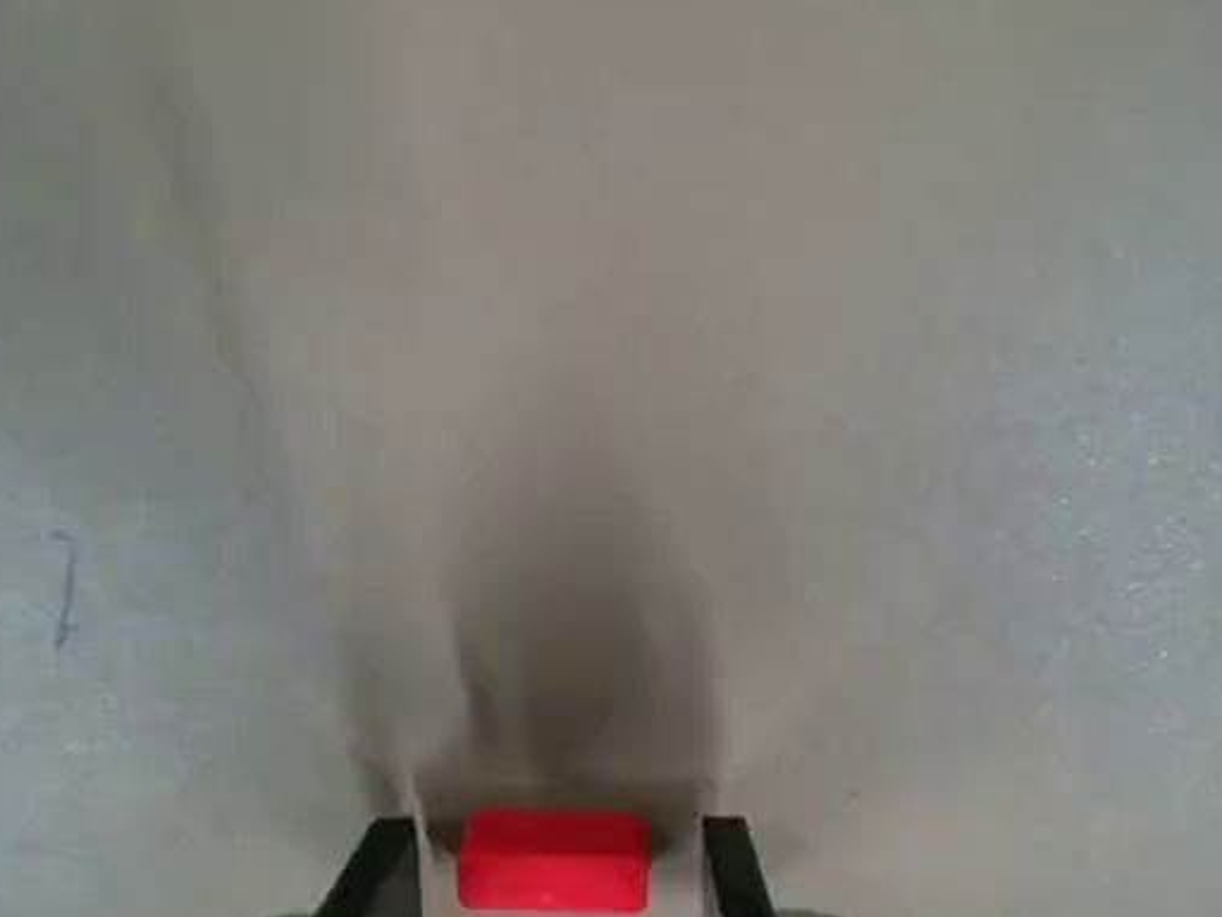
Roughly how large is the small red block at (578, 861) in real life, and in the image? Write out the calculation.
Actual size ≈ 3.1 cm
Opposite edges: (459, 857), (650, 864)
Apparent size = √((650 − 459)² + (864 − 857)²) = 191 px
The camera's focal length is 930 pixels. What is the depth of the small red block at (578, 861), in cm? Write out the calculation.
Depth = focal length × actual size / apparent size = 930 × 3.1 / 191 = 15.1 cm
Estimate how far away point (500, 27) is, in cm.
12.7
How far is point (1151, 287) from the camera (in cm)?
13.4
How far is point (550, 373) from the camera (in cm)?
14.0
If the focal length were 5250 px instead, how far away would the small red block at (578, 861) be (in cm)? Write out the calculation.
Depth = focal length × actual size / apparent size = 5250 × 3.1 / 191 = 85.2 cm
